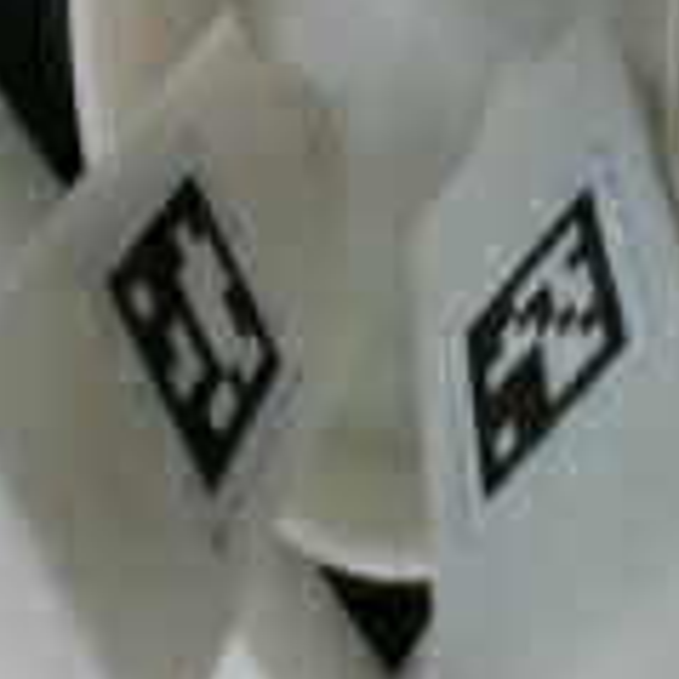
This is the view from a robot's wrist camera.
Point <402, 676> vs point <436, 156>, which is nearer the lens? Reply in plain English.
Point <436, 156> is closer to the camera.
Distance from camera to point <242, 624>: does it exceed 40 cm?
nope
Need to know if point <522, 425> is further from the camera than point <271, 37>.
nope
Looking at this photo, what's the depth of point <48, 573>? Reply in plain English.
It's about 10.0 cm away.
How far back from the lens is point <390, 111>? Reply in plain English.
Roughly 16.3 cm.
